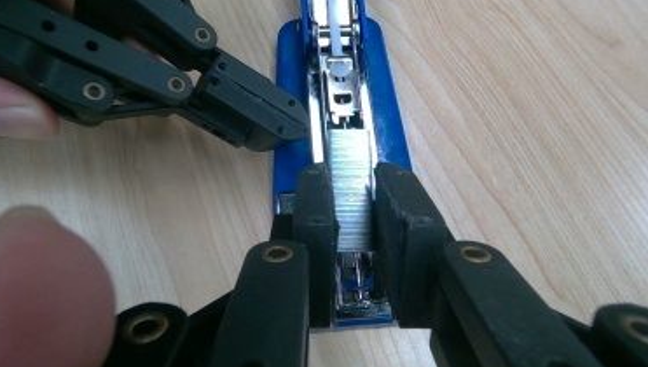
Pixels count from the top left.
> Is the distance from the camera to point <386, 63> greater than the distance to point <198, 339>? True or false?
true
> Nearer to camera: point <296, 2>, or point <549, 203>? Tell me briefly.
That's point <549, 203>.
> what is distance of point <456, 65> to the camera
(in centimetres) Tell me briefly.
Around 18.0 cm.
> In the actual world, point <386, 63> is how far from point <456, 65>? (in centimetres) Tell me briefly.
Around 3.7 cm.
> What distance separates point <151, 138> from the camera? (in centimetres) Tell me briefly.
Somewhere near 16.5 cm.
